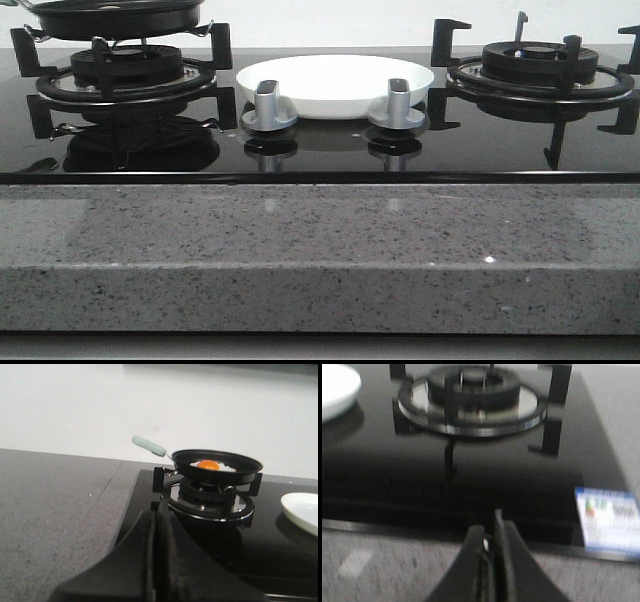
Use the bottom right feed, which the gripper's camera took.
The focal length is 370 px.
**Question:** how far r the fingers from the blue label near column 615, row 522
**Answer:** 0.171m.

